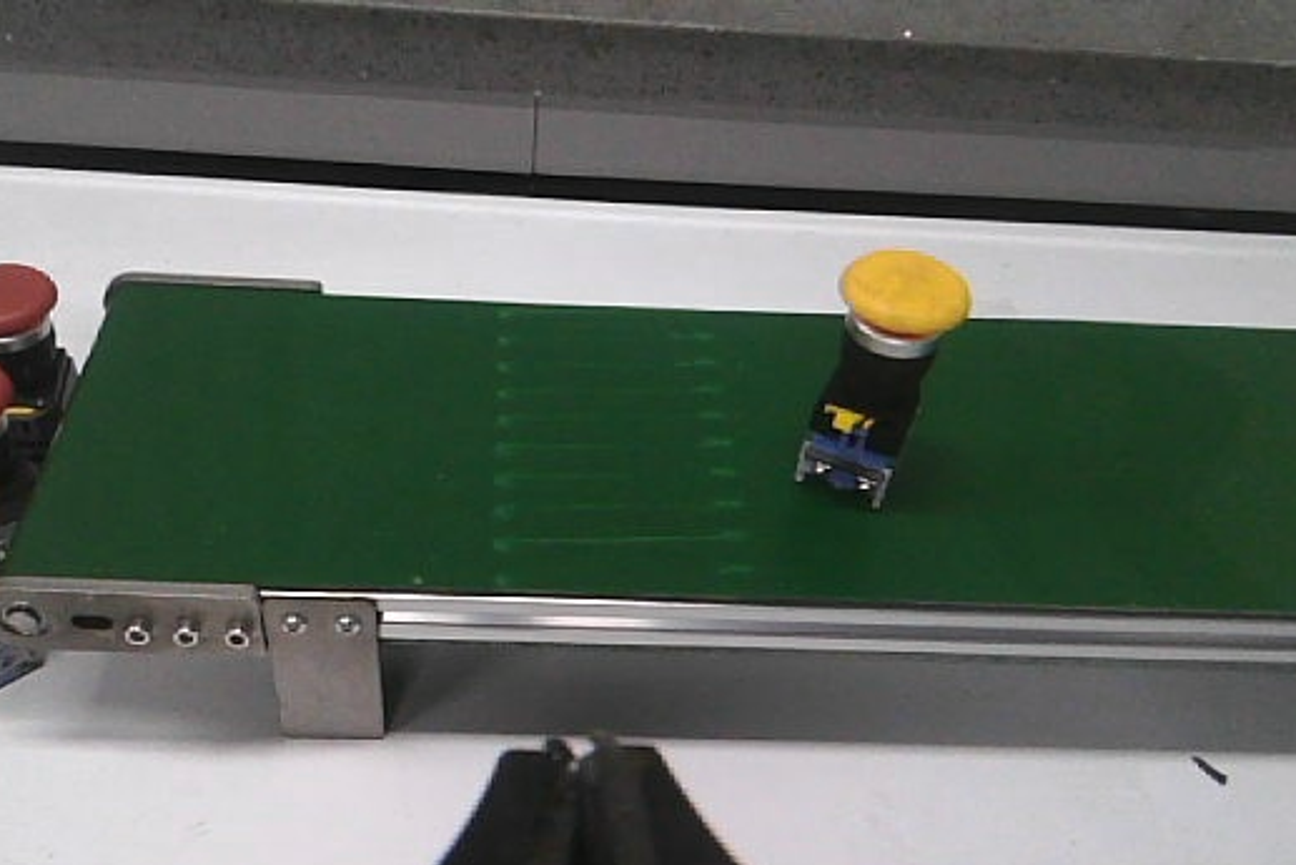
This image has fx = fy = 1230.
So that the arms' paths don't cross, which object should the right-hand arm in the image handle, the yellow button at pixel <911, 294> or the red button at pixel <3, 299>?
The yellow button
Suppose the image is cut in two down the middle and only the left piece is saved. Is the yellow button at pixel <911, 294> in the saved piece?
No
